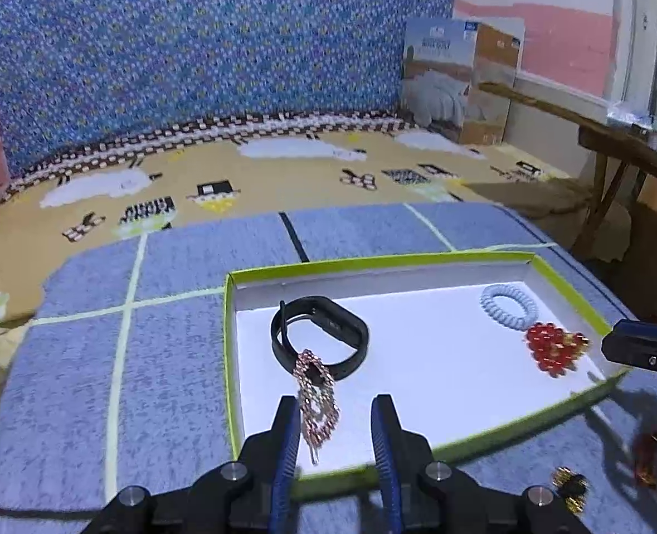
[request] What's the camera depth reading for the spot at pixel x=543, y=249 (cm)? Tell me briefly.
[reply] Estimated at 36.8 centimeters.
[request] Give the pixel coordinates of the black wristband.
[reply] x=322, y=335
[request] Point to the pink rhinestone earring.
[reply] x=320, y=408
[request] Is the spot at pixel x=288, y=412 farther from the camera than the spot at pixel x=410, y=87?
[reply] no
